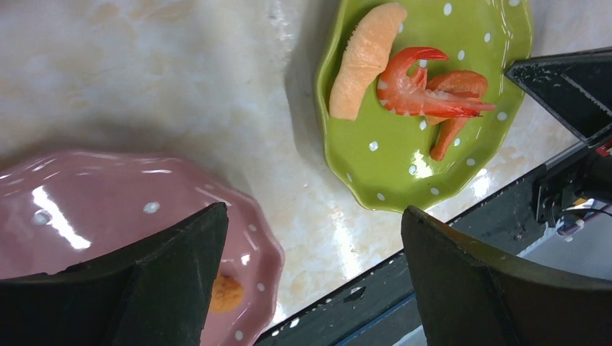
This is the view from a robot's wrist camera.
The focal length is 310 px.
Prompt: Is the green plate at [481, 30] leftwards compared to the claw?
A: Yes B: No
Response: B

Prompt: Which way is the pink plate at [88, 201] from the gripper, left or right?
A: right B: left
Response: B

Prompt: left or right of the jaws: the salmon slice at [370, 41]
A: right B: left
Response: A

